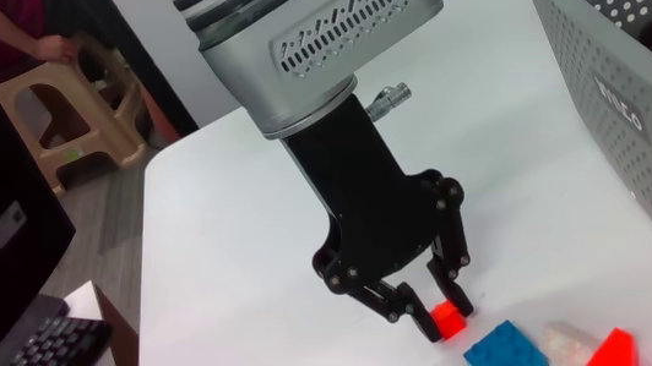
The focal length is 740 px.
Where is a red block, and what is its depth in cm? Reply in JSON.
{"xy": [451, 322], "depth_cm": 41.3}
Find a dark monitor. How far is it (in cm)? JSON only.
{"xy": [15, 225], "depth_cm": 86.8}
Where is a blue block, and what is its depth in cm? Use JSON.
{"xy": [505, 347], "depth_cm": 38.3}
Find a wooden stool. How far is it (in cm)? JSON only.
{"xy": [113, 134], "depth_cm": 259.2}
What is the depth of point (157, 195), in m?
0.700
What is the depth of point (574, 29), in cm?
36.7
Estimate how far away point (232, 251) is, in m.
0.576
